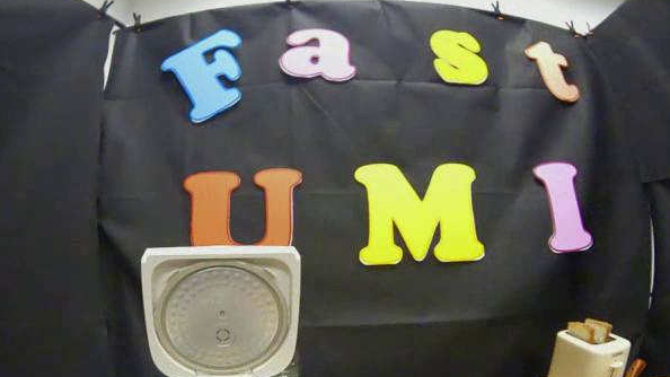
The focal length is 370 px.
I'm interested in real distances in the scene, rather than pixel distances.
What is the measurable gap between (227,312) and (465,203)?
70.8cm

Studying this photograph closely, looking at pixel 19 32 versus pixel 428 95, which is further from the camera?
pixel 428 95

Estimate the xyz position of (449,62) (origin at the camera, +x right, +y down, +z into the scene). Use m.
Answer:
(0.381, -0.462, 1.057)

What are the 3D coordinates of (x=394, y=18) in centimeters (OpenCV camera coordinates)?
(23.7, -67.0, 112.0)

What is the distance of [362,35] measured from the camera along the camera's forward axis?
109.1 cm

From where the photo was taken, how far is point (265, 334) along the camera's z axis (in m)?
0.467

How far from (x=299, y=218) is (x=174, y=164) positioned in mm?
394

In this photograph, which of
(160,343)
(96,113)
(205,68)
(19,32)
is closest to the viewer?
(160,343)

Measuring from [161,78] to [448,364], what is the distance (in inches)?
49.70

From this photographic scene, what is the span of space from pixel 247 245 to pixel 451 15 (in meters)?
1.140

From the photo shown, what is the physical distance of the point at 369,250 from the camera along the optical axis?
903 mm

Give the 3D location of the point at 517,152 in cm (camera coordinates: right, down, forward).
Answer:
(53.1, -13.7, 95.1)

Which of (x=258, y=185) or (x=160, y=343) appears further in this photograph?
(x=258, y=185)

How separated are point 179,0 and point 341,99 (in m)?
1.169

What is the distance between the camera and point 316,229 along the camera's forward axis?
911mm

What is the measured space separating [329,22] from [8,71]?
97.0 cm

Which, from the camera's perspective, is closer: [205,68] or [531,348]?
[531,348]

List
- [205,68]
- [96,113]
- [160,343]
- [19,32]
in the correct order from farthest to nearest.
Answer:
[205,68], [96,113], [19,32], [160,343]

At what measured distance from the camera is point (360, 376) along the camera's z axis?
80.2cm

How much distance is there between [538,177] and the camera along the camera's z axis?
918 mm

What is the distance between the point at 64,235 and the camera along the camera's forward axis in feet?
2.317

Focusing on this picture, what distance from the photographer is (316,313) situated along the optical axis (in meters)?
0.845

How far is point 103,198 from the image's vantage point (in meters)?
0.855
